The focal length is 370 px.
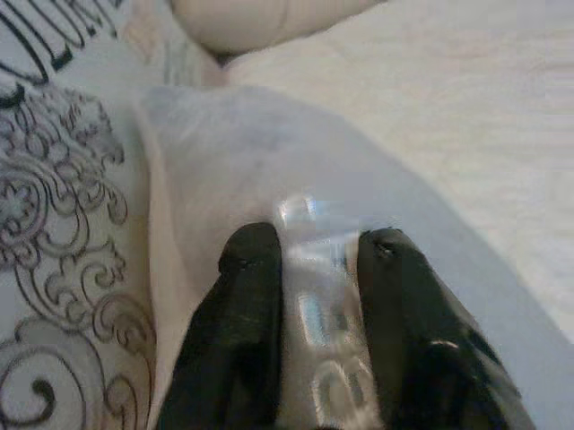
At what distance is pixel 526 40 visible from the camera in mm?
603

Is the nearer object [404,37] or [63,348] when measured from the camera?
[63,348]

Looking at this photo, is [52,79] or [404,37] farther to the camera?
[404,37]

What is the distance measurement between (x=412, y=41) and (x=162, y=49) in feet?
1.616

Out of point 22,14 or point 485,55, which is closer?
point 22,14

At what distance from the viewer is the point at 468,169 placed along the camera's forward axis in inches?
16.62

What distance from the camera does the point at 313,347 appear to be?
77mm

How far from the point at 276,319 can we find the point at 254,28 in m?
0.917

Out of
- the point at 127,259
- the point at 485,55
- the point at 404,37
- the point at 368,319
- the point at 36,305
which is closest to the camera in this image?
the point at 368,319

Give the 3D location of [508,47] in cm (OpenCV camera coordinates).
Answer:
(35.6, -27.8, 60.4)

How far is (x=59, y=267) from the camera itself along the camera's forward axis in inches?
5.91

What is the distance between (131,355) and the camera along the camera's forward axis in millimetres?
161

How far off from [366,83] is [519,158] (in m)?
0.307

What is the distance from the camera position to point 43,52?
0.219 meters

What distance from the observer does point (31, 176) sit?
0.160 meters

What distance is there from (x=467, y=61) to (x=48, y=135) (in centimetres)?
62.9

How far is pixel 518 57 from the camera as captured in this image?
0.572 metres

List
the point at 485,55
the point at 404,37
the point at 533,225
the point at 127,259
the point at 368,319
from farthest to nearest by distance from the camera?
1. the point at 404,37
2. the point at 485,55
3. the point at 533,225
4. the point at 127,259
5. the point at 368,319

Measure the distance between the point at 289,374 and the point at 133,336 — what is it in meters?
0.119

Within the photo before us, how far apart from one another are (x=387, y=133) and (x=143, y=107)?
0.342 m

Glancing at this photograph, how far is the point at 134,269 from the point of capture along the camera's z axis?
18.7 centimetres

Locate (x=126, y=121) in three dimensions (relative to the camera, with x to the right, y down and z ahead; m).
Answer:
(-0.114, -0.066, 0.257)

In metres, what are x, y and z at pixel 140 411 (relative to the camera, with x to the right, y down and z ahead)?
(-0.061, 0.079, 0.150)
